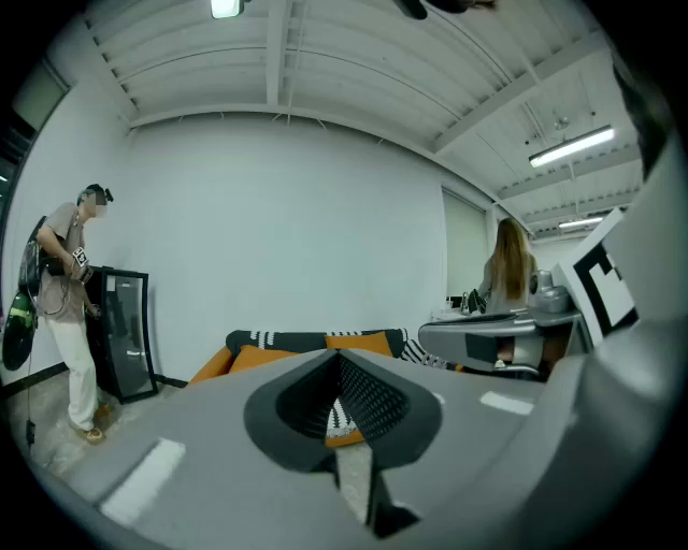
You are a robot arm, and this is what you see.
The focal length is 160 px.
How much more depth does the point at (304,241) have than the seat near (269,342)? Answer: 18.8cm
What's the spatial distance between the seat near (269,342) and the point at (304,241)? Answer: 87.0cm
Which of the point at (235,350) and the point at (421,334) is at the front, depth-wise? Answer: the point at (421,334)
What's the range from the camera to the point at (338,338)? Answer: 123.3cm
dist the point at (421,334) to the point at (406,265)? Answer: 159.9cm
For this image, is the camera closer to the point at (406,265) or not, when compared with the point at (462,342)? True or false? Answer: false
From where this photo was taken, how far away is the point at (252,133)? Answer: 120.7cm
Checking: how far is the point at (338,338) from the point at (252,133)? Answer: 213.1cm
